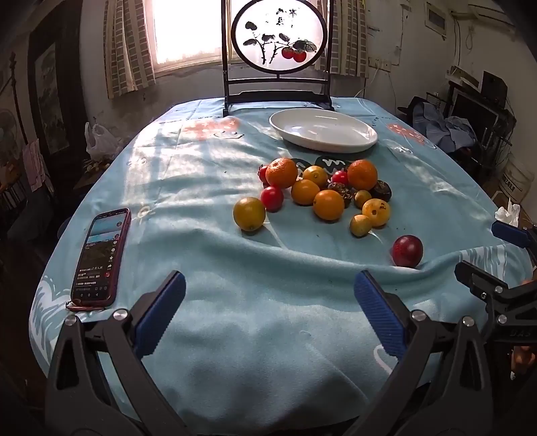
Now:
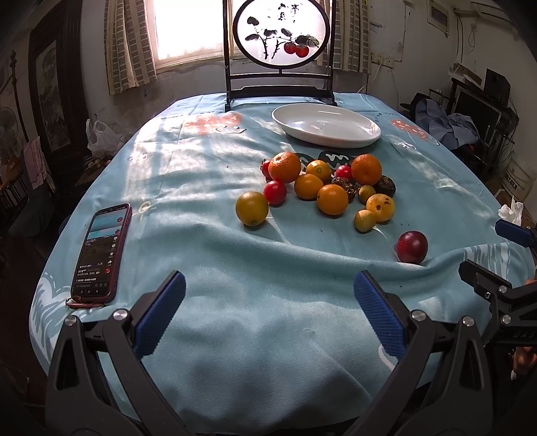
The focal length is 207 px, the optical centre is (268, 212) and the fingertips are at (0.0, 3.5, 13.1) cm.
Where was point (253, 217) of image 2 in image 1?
[251, 223]
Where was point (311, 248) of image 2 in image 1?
[307, 253]
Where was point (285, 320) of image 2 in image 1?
[282, 323]
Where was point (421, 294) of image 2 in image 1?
[416, 298]
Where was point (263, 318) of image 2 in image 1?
[260, 321]
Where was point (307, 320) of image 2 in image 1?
[304, 322]
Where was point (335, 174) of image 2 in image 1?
[332, 179]
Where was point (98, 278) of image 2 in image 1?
[98, 282]
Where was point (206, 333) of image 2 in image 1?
[204, 335]
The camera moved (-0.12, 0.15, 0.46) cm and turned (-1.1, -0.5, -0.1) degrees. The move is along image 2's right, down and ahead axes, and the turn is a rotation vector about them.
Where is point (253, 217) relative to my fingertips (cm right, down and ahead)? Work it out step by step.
Match in image 1: (251, 223)
Lens distortion: small
Without the rotation = (251, 223) rotated by (1.1, 0.5, 0.1) degrees = (253, 219)
Shift in y = 219 − 217 = 2 px, too small to triangulate
Depth by eye ≈ 22.7 cm
Right of the camera = (x − centre x) × depth / focal length = (253 − 268) × 22.7 / 207 = -1.6 cm
Down from the camera = (y − centre y) × depth / focal length = (217 − 212) × 22.7 / 207 = 0.5 cm
From the fingertips = (right, down, depth) − fingertips = (-1.6, 0.5, 22.7) − (0.0, 3.5, 13.1) = (-1.6, -3.0, 9.6) cm
Between the fingers? no
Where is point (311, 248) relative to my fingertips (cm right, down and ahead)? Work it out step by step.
Match in image 1: (307, 253)
Lens distortion: small
Without the rotation = (307, 253) rotated by (1.1, 0.5, 0.1) degrees = (309, 249)
Shift in x = 309 − 311 = -2 px, too small to triangulate
Depth by eye ≈ 19.7 cm
Right of the camera = (x − centre x) × depth / focal length = (311 − 268) × 19.7 / 207 = 4.1 cm
Down from the camera = (y − centre y) × depth / focal length = (248 − 212) × 19.7 / 207 = 3.4 cm
From the fingertips = (right, down, depth) − fingertips = (4.1, 3.4, 19.7) − (0.0, 3.5, 13.1) = (4.1, -0.1, 6.6) cm
Between the fingers? no
